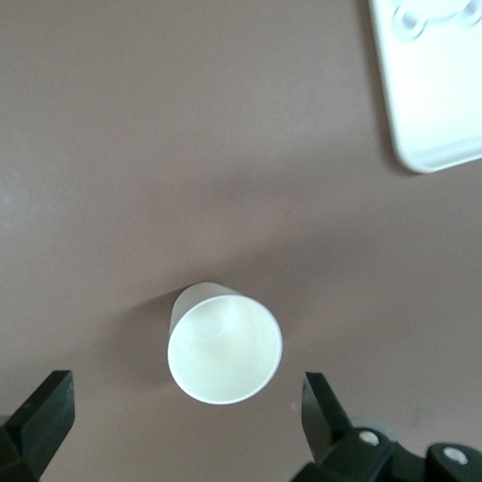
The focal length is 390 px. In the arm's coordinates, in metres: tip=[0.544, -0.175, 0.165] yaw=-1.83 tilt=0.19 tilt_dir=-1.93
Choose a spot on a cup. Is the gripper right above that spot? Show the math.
Cup: at (225, 338)
Where the gripper would land: (162, 298)
Error right in the picture ≈ 0.051 m
Error up in the picture ≈ -0.037 m
Picture right, in the arm's axes = (cos(yaw), sin(yaw)) = (cos(-1.83), sin(-1.83)) = (-0.256, -0.967)
Picture up, in the arm's axes = (-sin(yaw), cos(yaw)) = (0.967, -0.256)
Move = error right × picture right + error up × picture up = 0.051 × (-0.256, -0.967) + (-0.037) × (0.967, -0.256) = (-0.049, -0.040) m
Goal = tip + move = (0.544, -0.175) + (-0.049, -0.040) = (0.495, -0.215) m
Distance to move = √((-0.049)² + (-0.040)²) = 0.063 m
Lined up (within 0.02 m)? 0.063 ≥ 0.02, so no
